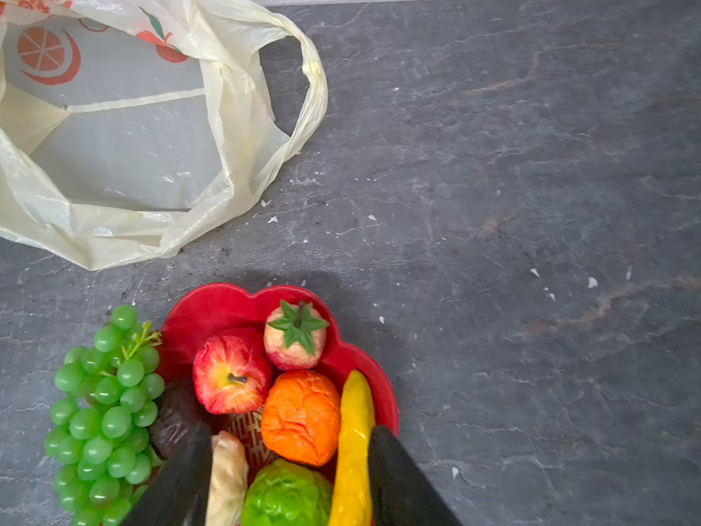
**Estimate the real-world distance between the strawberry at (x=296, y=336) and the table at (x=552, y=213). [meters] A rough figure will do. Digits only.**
0.29

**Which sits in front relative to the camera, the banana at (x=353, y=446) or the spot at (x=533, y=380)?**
banana at (x=353, y=446)

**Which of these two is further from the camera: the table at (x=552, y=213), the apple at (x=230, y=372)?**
table

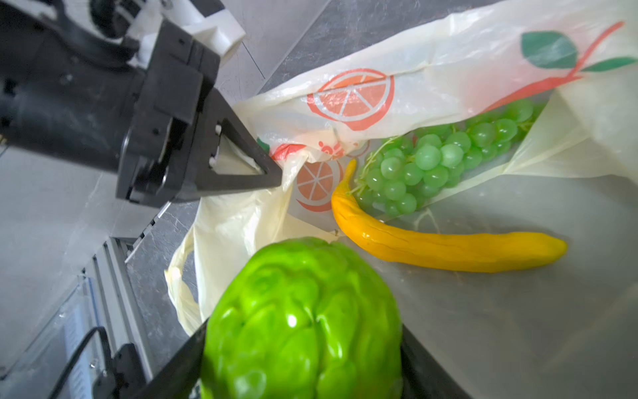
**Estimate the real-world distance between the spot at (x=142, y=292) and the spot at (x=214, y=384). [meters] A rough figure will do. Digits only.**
0.37

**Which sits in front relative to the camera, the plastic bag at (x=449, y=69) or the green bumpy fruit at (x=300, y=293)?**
green bumpy fruit

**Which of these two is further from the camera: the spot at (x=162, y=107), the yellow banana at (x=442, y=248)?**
yellow banana at (x=442, y=248)

